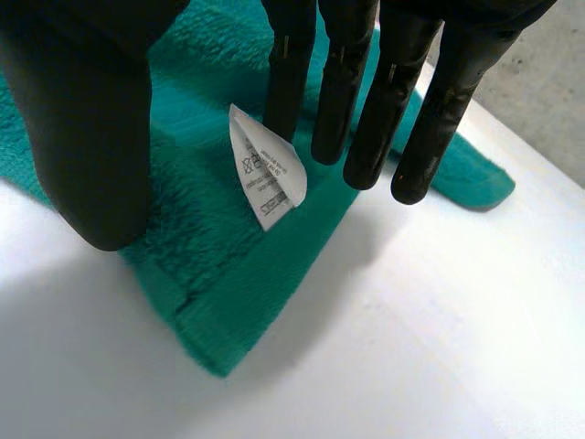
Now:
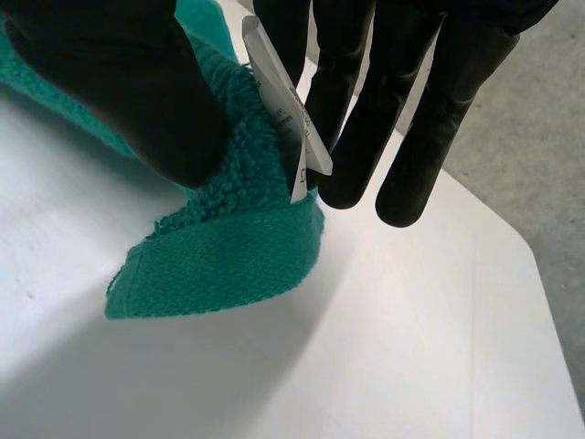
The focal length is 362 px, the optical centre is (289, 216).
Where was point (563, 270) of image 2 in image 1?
out of view
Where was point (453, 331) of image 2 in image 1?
out of view
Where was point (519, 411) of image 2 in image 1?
out of view
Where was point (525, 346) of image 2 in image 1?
out of view
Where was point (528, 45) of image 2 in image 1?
out of view
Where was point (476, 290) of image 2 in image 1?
out of view
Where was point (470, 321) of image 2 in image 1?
out of view
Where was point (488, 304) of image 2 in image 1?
out of view
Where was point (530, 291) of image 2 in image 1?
out of view
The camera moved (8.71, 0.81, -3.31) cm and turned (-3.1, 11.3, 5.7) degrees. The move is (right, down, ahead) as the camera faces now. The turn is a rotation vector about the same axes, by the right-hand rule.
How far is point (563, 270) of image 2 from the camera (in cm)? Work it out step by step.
Same point in image 1: out of view, so can't triangulate
Estimated depth ~ 61.1 cm
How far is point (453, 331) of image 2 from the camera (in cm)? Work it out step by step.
Same point in image 1: out of view, so can't triangulate
Estimated depth ~ 29.6 cm
